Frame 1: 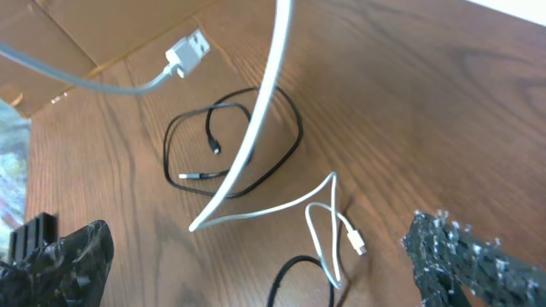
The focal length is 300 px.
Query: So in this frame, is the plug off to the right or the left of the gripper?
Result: Left.
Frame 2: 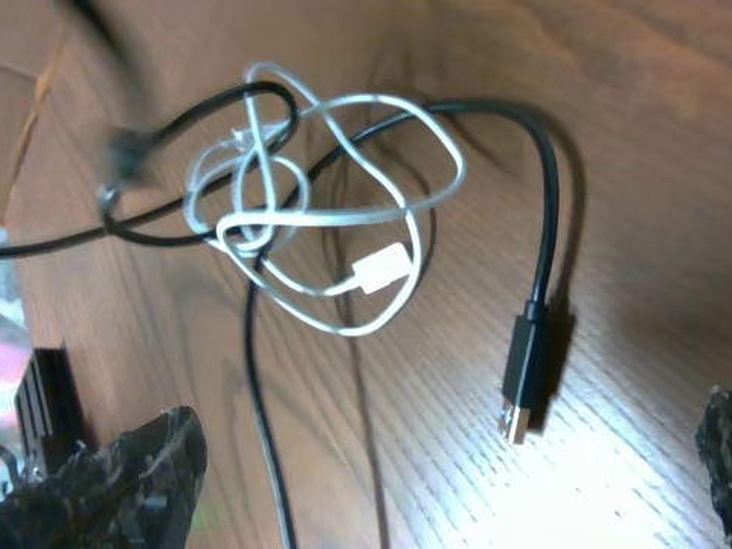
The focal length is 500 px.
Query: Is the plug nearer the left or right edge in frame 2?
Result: Right.
